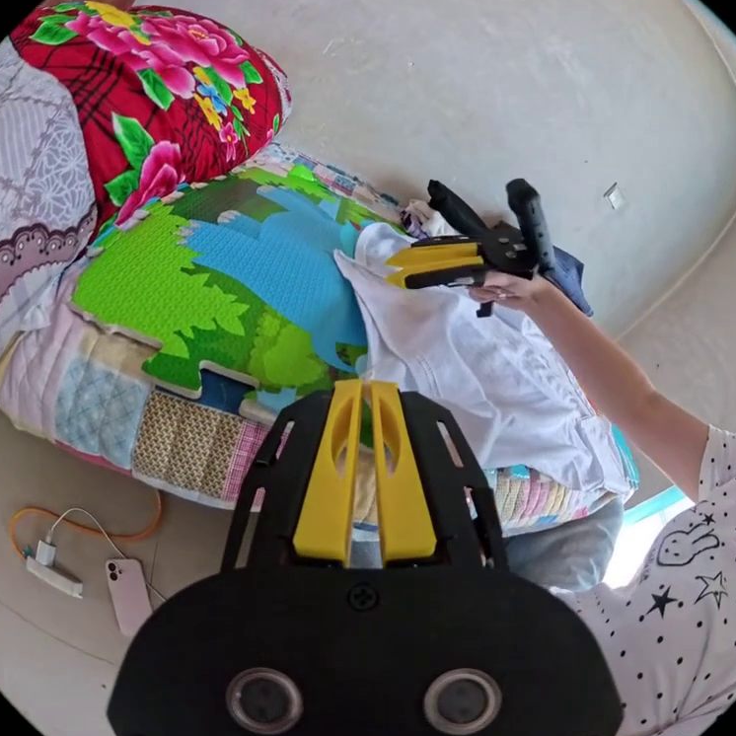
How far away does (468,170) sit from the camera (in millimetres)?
925

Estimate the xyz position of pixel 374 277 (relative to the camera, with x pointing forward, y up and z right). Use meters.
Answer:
(0.436, 0.146, 0.010)

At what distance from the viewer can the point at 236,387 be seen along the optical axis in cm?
22.7

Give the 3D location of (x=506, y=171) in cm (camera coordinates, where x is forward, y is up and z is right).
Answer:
(90.5, 82.7, 57.3)

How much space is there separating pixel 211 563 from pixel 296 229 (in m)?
0.79

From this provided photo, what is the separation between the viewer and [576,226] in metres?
1.04

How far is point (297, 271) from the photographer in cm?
34.5

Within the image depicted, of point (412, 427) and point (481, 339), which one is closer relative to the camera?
point (412, 427)

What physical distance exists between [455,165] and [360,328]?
102.0 cm

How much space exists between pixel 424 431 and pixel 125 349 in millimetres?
244

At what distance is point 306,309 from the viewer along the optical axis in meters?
0.31

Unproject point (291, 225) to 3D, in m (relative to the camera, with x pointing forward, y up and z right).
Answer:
(0.425, 0.240, -0.129)

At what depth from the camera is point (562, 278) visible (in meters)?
0.88

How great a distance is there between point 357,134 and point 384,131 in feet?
0.33

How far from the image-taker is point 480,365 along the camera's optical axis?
453mm

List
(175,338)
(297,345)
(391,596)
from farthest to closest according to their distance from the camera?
(297,345)
(175,338)
(391,596)

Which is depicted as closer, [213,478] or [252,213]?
[213,478]

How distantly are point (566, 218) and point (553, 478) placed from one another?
128.9 centimetres

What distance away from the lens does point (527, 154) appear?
2.729 ft

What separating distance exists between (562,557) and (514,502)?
0.36 meters

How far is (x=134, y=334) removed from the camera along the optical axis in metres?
0.18

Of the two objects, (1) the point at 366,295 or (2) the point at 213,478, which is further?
(1) the point at 366,295

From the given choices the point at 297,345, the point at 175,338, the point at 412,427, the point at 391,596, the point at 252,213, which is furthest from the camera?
the point at 252,213
